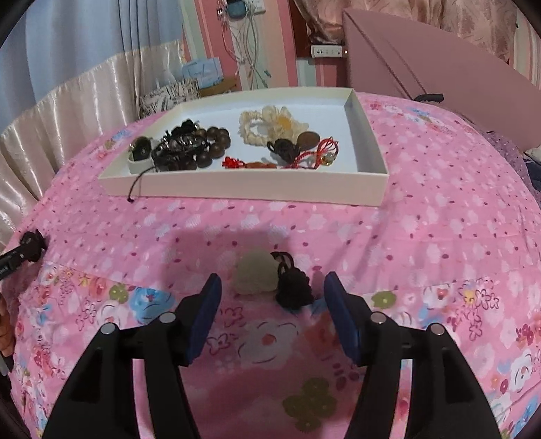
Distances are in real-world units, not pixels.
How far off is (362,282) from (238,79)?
111.9 centimetres

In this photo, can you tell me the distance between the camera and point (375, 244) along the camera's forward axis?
13.9 centimetres

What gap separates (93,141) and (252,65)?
0.79 meters

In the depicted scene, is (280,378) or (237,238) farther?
(237,238)

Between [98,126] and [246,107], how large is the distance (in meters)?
0.57

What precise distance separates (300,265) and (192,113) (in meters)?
0.38

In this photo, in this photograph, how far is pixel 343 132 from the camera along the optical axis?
251 millimetres

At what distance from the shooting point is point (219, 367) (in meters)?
0.10

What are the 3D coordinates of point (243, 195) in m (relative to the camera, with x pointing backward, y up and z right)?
(-0.187, 0.021, -0.024)

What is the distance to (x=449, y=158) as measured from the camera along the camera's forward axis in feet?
0.62

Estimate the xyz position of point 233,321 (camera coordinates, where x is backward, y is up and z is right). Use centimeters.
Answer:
(-11.9, -6.1, -2.2)

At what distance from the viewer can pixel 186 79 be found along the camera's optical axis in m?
0.62

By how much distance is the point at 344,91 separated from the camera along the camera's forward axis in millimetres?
292

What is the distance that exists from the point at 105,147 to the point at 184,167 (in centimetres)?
31.6

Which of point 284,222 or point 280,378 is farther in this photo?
point 284,222

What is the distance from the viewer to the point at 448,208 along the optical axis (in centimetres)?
14.5

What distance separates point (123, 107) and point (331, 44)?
0.90 m

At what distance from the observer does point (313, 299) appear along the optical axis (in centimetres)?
12.1

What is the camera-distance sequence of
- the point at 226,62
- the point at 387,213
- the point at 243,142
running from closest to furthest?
the point at 387,213 < the point at 243,142 < the point at 226,62

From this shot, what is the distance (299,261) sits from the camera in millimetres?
142

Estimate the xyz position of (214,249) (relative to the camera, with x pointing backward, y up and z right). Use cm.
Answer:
(-15.8, -2.3, -4.2)

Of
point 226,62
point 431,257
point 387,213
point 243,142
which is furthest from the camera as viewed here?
point 226,62

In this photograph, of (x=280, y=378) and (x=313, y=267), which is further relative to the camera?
(x=313, y=267)
